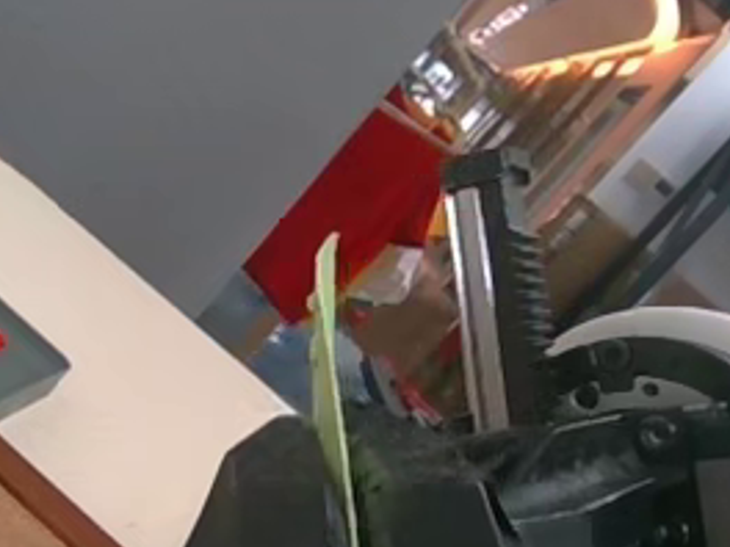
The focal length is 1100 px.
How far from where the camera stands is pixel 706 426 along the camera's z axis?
5.71 inches

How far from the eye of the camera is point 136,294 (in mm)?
588

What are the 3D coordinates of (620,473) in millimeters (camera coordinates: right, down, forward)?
(30, 24, 131)

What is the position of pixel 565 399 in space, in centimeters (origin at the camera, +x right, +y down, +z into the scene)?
(2.9, 1.9, 16.6)

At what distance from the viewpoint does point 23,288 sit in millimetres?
470

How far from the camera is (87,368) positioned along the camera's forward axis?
449 mm

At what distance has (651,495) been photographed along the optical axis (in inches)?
5.33

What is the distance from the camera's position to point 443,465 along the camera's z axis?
3.09 inches

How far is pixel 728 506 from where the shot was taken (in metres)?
0.14

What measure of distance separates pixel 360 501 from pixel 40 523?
0.24m

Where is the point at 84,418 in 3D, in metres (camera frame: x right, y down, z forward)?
(-0.108, 0.056, 0.406)

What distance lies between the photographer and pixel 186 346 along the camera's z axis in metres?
0.57

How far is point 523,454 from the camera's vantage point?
4.61 inches
